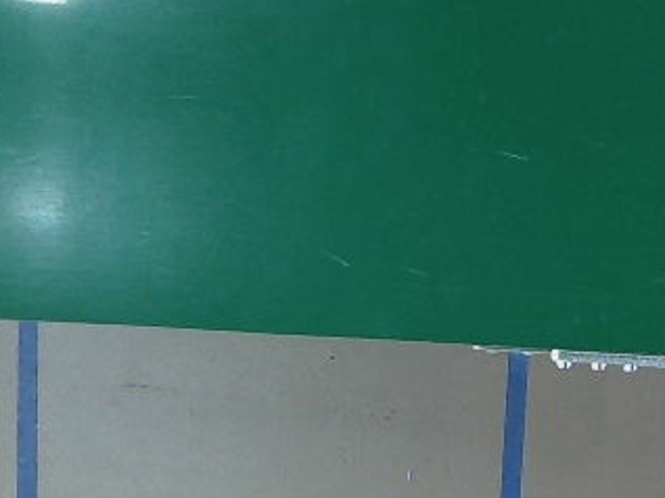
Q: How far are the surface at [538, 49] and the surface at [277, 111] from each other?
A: 4.4 in.
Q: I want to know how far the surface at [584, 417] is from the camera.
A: 18.6 in.
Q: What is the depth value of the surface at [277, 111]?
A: 16.0 in.
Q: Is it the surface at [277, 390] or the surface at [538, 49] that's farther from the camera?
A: The surface at [277, 390].
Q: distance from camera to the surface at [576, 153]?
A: 15.4 in.
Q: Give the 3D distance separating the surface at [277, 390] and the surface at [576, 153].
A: 7.7 in.
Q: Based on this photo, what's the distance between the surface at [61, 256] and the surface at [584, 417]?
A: 10.0 in.
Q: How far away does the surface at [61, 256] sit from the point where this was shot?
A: 16.8 in.
